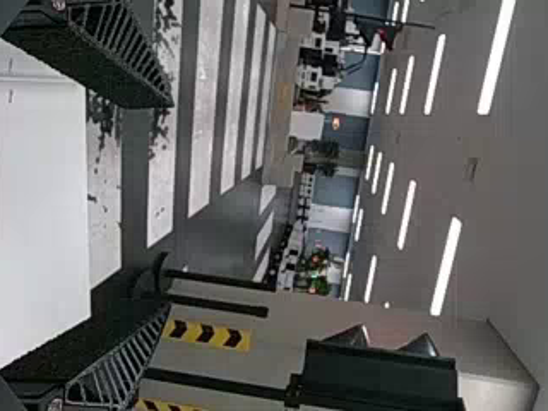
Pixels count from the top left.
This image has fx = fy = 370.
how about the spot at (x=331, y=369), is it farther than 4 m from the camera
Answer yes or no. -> No
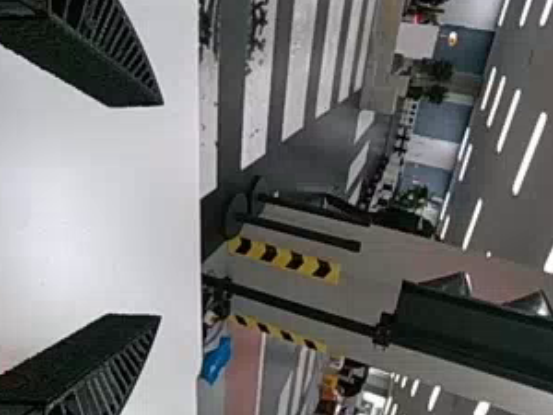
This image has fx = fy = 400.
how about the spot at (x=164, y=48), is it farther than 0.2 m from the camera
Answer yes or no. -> Yes
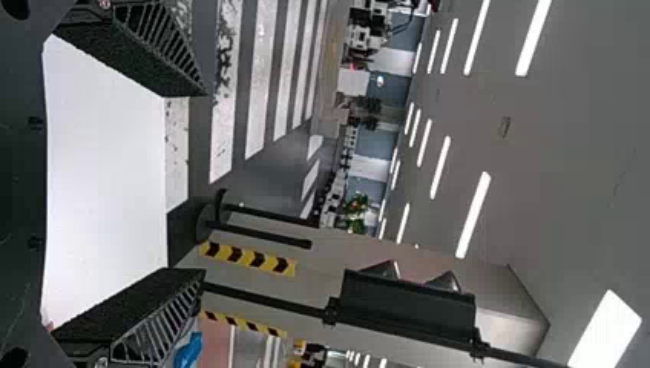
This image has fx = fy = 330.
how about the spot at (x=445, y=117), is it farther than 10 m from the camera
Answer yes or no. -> No
